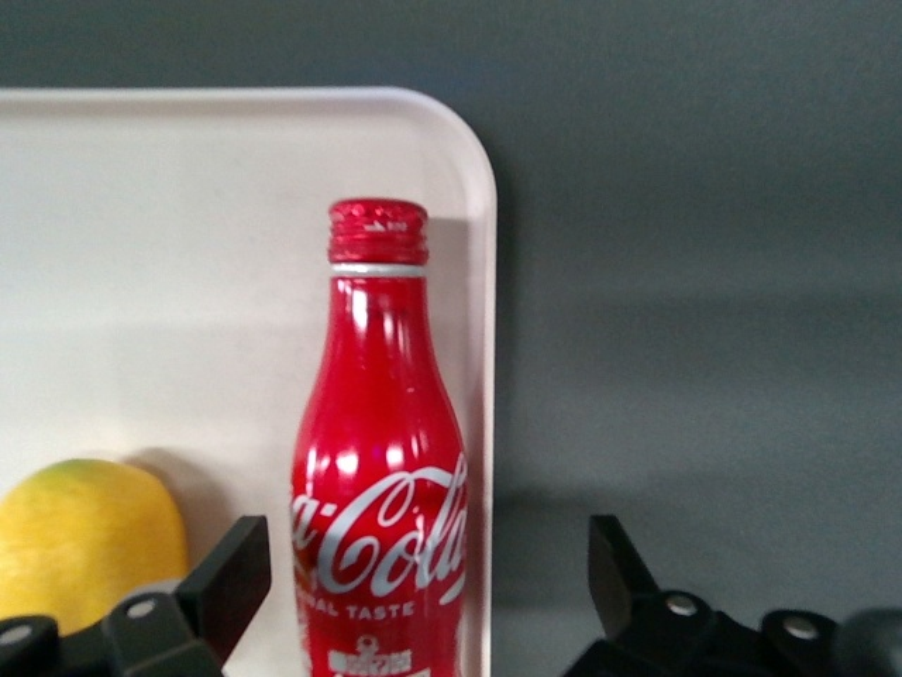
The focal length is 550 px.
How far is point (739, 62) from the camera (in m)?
0.177
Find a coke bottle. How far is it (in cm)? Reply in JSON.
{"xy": [378, 481], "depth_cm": 13.9}
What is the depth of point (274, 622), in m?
0.198
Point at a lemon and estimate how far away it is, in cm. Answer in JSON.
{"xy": [85, 542], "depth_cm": 15.3}
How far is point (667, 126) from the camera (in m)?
0.179
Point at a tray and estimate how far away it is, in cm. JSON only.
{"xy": [213, 212], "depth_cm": 18.5}
